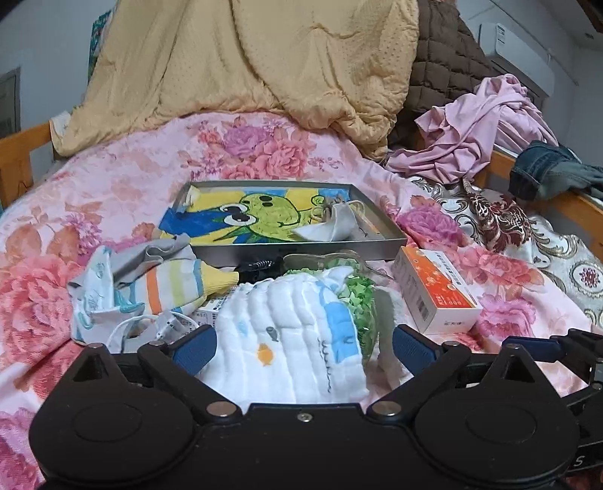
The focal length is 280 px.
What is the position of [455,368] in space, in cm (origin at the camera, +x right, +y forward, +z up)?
(4.6, 7.4, -3.3)

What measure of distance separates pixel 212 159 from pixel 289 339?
21.89 inches

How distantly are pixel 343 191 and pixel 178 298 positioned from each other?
448 millimetres

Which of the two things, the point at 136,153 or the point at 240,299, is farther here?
the point at 136,153

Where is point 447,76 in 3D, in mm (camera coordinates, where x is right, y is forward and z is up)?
(455, 672, 586)

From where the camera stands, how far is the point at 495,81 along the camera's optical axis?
0.59 metres

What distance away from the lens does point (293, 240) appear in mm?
423

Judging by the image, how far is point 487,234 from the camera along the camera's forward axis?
1.415 ft

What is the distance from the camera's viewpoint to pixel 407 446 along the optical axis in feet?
0.15

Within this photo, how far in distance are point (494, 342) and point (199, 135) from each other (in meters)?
0.73

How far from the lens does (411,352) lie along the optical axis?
4.82 inches

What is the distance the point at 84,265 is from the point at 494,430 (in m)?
0.35

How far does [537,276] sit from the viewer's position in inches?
12.45

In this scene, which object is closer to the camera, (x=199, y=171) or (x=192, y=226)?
(x=192, y=226)

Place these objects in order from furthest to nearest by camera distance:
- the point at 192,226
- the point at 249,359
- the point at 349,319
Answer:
1. the point at 192,226
2. the point at 349,319
3. the point at 249,359

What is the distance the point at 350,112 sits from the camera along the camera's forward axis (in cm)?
69.6

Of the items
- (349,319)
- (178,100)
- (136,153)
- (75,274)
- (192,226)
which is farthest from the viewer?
(178,100)

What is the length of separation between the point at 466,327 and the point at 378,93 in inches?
28.36

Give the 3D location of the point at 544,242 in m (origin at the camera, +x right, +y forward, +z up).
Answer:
(0.409, 0.353, 0.030)

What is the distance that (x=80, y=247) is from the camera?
252 millimetres

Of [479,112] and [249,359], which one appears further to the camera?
[479,112]

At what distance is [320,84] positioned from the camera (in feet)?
2.64

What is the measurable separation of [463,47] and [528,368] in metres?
1.13
